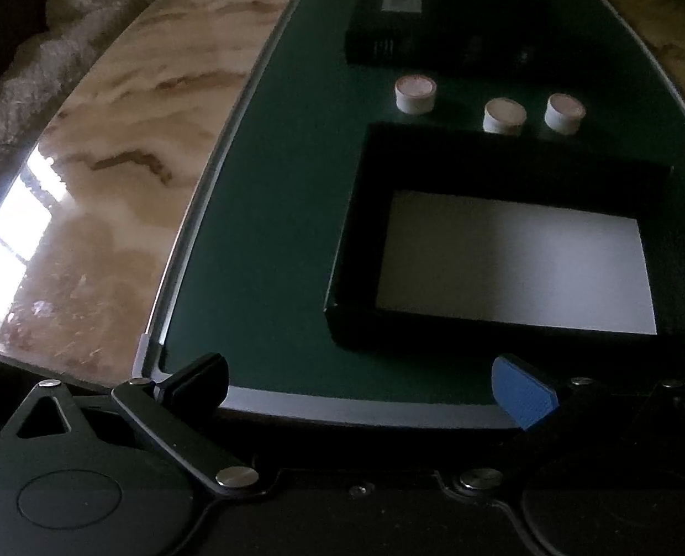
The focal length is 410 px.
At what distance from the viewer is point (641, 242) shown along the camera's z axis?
28.5 cm

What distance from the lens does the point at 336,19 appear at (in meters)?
0.500

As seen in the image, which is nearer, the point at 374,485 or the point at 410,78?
the point at 374,485

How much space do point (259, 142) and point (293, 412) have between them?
257 mm

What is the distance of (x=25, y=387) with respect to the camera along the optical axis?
32.2 cm

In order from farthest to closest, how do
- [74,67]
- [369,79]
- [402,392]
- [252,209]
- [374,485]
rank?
[74,67] → [369,79] → [252,209] → [402,392] → [374,485]

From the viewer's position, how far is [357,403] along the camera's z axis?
25.5cm

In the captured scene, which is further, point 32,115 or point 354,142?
point 32,115

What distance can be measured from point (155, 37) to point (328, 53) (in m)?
0.367

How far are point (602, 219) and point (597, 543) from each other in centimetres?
32.9

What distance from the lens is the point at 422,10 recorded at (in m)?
0.408

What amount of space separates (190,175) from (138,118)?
16.0 centimetres

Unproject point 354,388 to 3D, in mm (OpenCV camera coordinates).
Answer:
(7, 72, 262)

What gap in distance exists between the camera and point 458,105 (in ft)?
1.257

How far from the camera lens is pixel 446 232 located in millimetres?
310

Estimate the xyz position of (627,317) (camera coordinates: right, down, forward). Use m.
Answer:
(0.214, 0.033, 0.257)

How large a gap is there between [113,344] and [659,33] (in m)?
0.943

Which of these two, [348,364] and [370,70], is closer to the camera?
[348,364]

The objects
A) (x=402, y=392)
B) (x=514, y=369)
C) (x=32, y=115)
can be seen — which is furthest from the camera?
(x=32, y=115)

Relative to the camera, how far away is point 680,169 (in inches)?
12.67

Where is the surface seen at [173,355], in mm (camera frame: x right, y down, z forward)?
(-124, 58, 284)

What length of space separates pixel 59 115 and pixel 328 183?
495mm

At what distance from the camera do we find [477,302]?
28.0 centimetres
